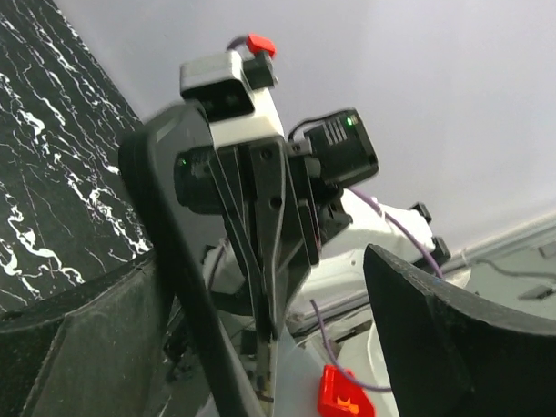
Q: Is the distance from the camera to the surface at (525, 115) smaller than the distance from the camera to the surface at (327, 206)? (Y/N)
A: N
Q: The surface at (529, 35) is how far from the surface at (525, 115)? In meters, please.
A: ~0.138 m
Q: What is the distance between the camera and the surface at (527, 228)? In meters, please.
A: ~0.740 m
